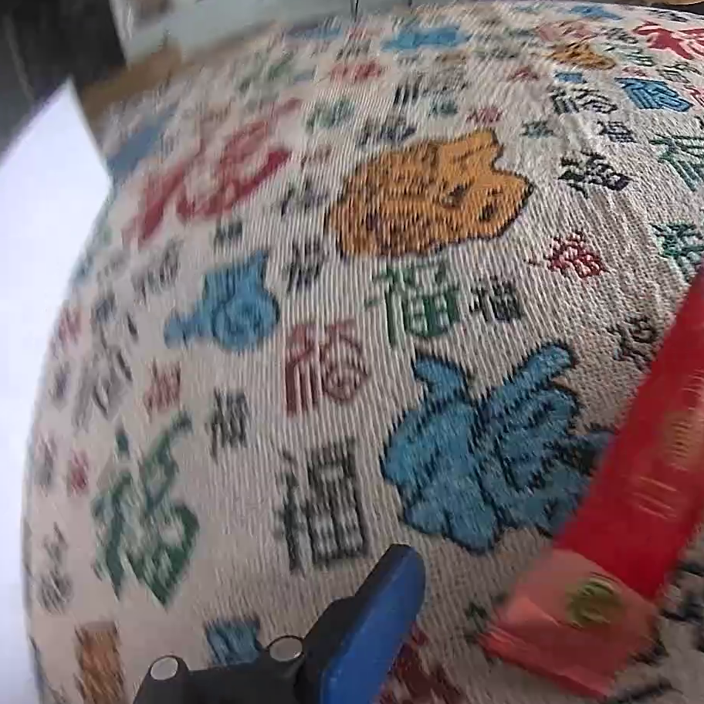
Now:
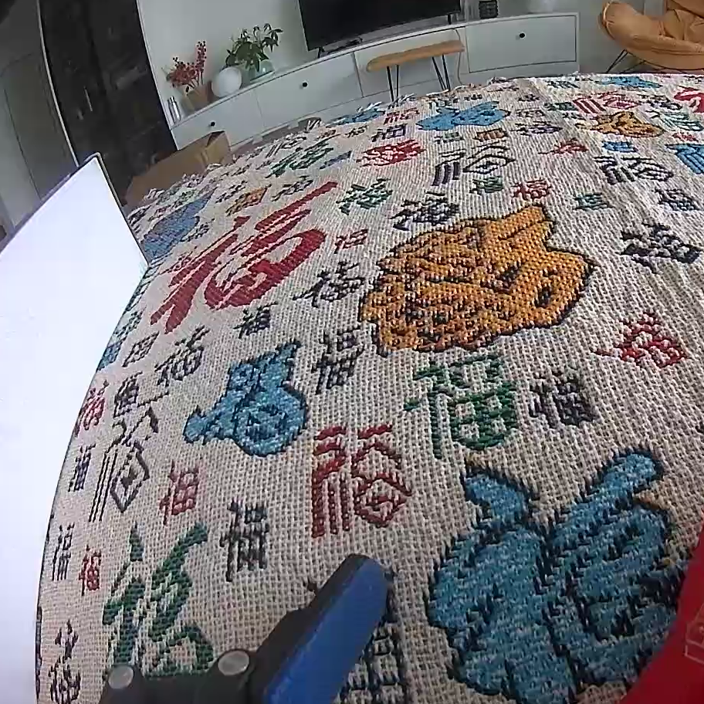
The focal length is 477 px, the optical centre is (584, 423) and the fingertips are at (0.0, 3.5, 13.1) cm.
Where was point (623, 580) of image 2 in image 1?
[538, 445]
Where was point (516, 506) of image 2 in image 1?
[456, 385]
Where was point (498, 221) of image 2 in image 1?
[451, 143]
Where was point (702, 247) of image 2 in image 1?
[632, 177]
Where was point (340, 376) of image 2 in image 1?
[308, 279]
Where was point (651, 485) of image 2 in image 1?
[566, 372]
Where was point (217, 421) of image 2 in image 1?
[195, 322]
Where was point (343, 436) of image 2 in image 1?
[311, 330]
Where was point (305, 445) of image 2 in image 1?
[278, 339]
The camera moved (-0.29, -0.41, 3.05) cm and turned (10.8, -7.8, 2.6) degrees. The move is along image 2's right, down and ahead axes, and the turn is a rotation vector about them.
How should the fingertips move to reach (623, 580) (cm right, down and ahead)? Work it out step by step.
Same point in image 1: (538, 445)
Lens distortion: too large to triangulate
Estimated depth ≈ 11.1 cm
Right of the camera = (x − centre x) × depth ÷ focal length = (623 − 584) × 11.1 ÷ 477 = 0.9 cm
Down from the camera = (y − centre y) × depth ÷ focal length = (580 − 423) × 11.1 ÷ 477 = 3.7 cm
From the fingertips = (right, down, depth) − fingertips = (0.9, 3.7, 11.1) − (0.0, 3.5, 13.1) = (0.9, 0.2, -2.0) cm
Between the fingers? yes
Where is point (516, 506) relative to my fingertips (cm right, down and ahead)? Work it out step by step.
Same point in image 1: (456, 385)
Lens distortion: too large to triangulate
Estimated depth ≈ 12.3 cm
Right of the camera = (x − centre x) × depth ÷ focal length = (516 − 584) × 12.3 ÷ 477 = -1.8 cm
Down from the camera = (y − centre y) × depth ÷ focal length = (506 − 423) × 12.3 ÷ 477 = 2.1 cm
From the fingertips = (right, down, depth) − fingertips = (-1.8, 2.1, 12.3) − (0.0, 3.5, 13.1) = (-1.8, -1.4, -0.8) cm
Between the fingers? maybe
